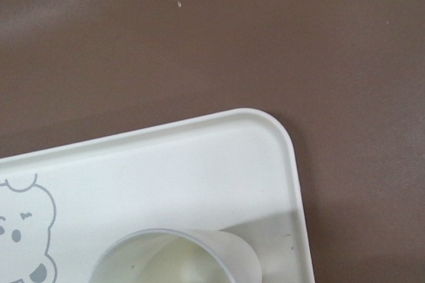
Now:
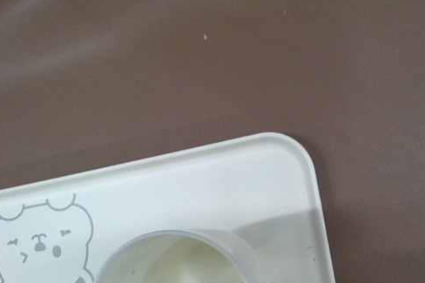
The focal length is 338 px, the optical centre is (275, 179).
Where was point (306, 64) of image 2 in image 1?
[289, 34]
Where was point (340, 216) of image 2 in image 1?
[322, 201]
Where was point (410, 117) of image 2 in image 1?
[400, 95]
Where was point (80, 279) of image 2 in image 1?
[41, 265]
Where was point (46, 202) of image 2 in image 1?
[5, 182]
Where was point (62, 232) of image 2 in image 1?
[22, 216]
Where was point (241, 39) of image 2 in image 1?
[218, 7]
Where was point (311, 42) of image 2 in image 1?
[294, 10]
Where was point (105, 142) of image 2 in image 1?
[70, 118]
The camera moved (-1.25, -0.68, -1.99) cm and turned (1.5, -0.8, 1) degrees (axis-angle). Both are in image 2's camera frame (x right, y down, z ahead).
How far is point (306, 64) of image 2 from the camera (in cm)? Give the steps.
Match in image 1: (289, 34)
Lens distortion: small
Without the rotation = (289, 34) rotated by (-1.5, 0.8, -1) degrees = (291, 44)
Parallax in y = 44 − 64 = -20 px
Pixels from centre = 44 − 179 = -135 px
Depth = (focal length × move down − pixels from centre × move ahead) / parallax = (338 × (-0.68) − (-135) × (-1.99)) / (-20) = (-229.84 − 268.65) / (-20) = -498.49 / (-20) = 24.9 cm
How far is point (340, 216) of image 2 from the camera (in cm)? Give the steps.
Match in image 1: (322, 201)
Lens distortion: small
Without the rotation = (322, 201) rotated by (-1.5, 0.8, -1) degrees = (327, 209)
Parallax in x = 327 − 340 = -13 px
Pixels from centre = 327 − 275 = 52 px
Depth = (focal length × move right − pixels from centre × move ahead) / parallax = (338 × (-1.25) − 52 × (-1.99)) / (-13) = (-422.5 − (-103.48)) / (-13) = -319.02 / (-13) = 24.5 cm
